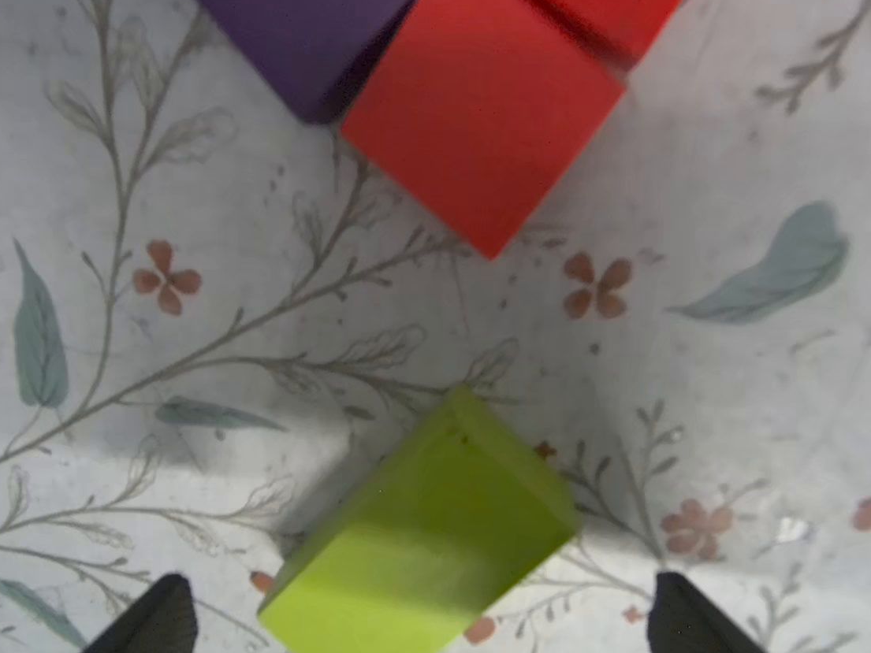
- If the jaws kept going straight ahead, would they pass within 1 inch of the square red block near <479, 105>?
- nope
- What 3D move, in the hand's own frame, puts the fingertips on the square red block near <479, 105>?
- right: 0.009 m / up: 0.077 m / forward: 0.015 m
